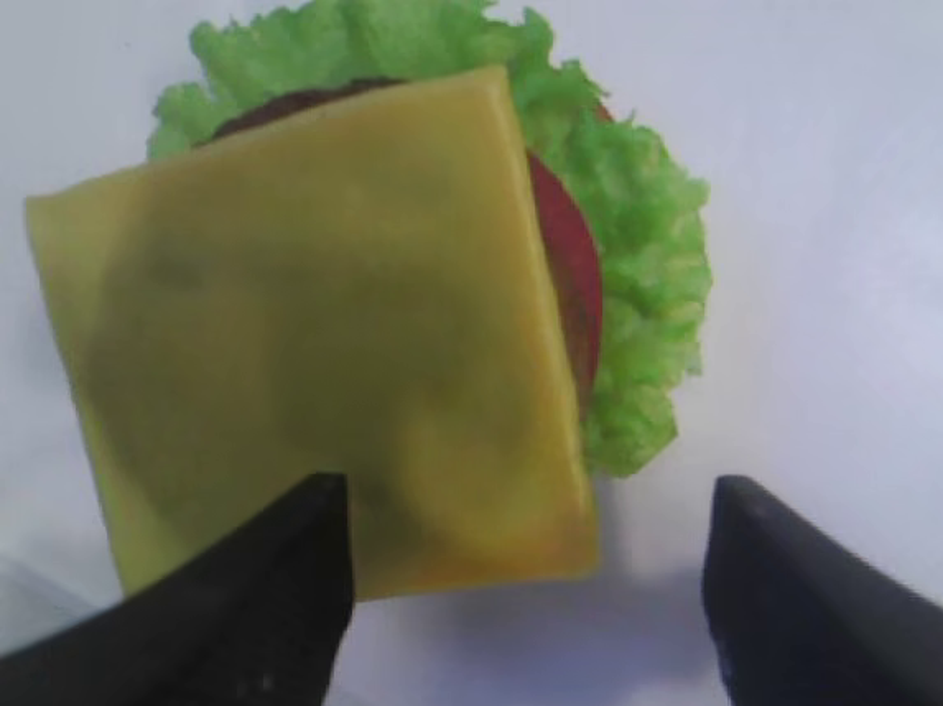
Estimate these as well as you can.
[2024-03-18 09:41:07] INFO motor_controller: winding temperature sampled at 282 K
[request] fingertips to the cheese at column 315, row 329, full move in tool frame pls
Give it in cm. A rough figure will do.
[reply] left by 4cm, up by 2cm and forward by 2cm
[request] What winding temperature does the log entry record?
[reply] 282 K
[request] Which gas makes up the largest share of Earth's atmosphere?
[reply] Nitrogen makes up the largest share of Earth's atmosphere.
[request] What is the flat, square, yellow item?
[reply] It is a slice of cheese.
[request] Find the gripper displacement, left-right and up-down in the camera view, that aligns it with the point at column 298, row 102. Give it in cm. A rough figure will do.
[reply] left by 4cm and up by 6cm
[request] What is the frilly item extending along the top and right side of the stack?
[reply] A lettuce leaf
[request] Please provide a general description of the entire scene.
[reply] Several sandwich ingredients are stacked on a pale, smooth surface and viewed from above. Two dark, blurred gripper fingers extend into the view from the bottom edge.
